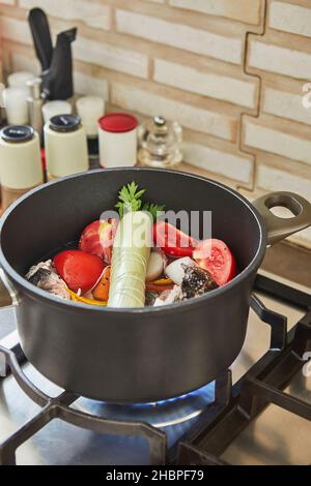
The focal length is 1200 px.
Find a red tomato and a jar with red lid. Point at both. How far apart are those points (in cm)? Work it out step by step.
Red tomato: at (79, 269), depth ≈ 132.6 cm
Jar with red lid: at (117, 140), depth ≈ 159.8 cm
Difference in the image plane ≈ 17.0 cm
Depth difference = 159.8 - 132.6 = 27.2 cm
Distance = √(difference in the image plane² + depth difference²) = √(17.0² + 27.2²) = 32.1 cm
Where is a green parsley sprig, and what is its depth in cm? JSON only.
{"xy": [136, 201], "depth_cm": 136.4}
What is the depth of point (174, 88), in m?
1.62
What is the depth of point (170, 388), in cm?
122.6
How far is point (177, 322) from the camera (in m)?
1.18
